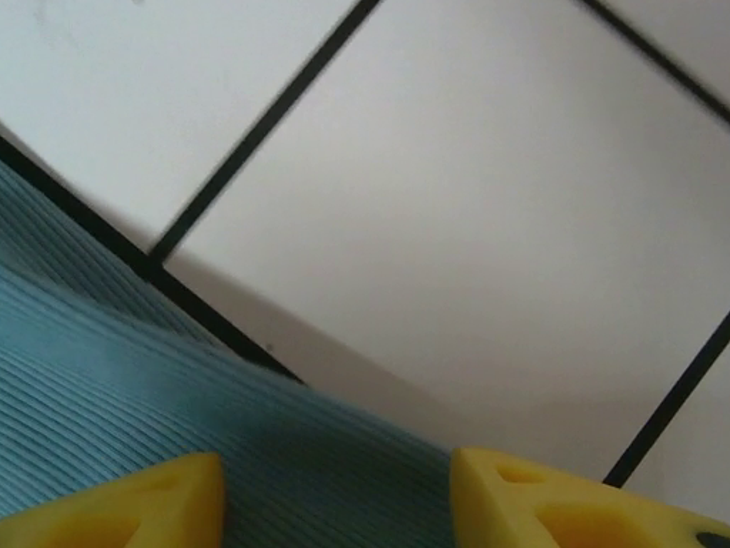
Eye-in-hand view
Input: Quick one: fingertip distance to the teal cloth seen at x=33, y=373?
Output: 2.2 inches.
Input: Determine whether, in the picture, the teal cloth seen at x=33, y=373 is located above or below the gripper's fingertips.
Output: Above.
